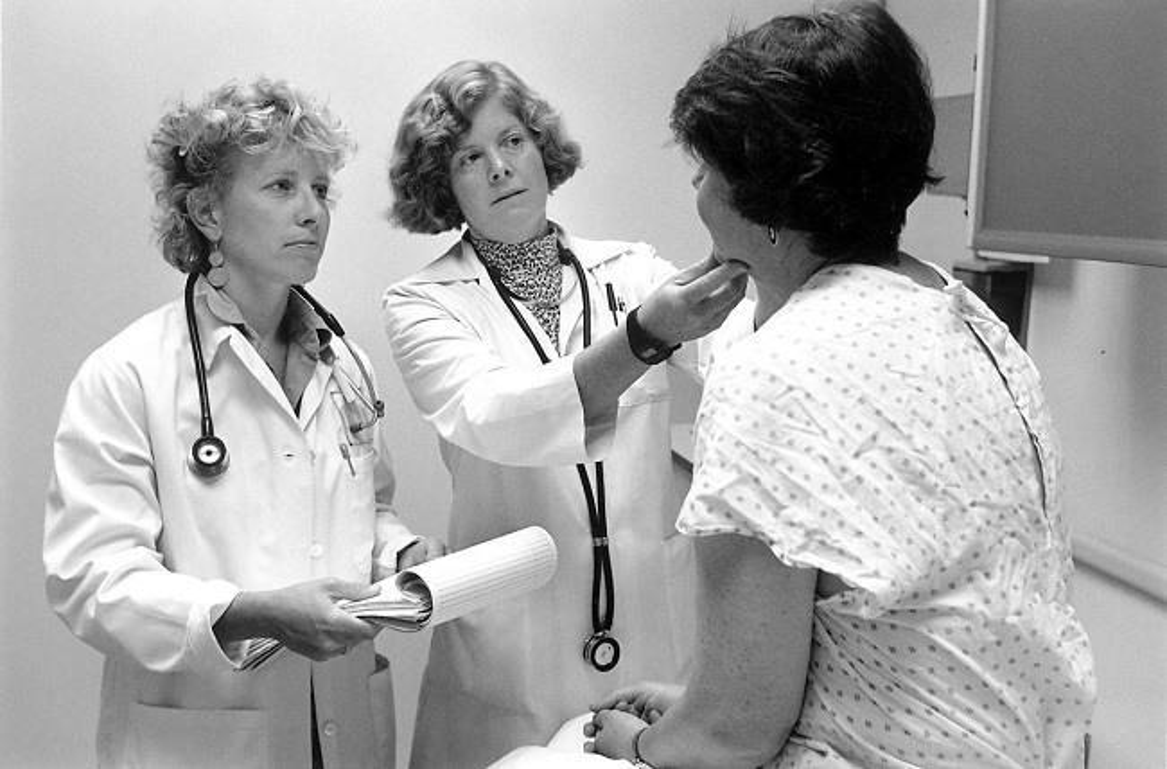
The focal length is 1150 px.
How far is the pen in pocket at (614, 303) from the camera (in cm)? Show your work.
Edges: (610, 282), (617, 325)
Physical span: about 7.1 cm
Span in the image = sqrt((617 - 610)^2 + (325 - 282)^2) = 44 px
Distance = focal length * physical span / span in the image = 1150 * 7.1 / 44 = 185.6 cm
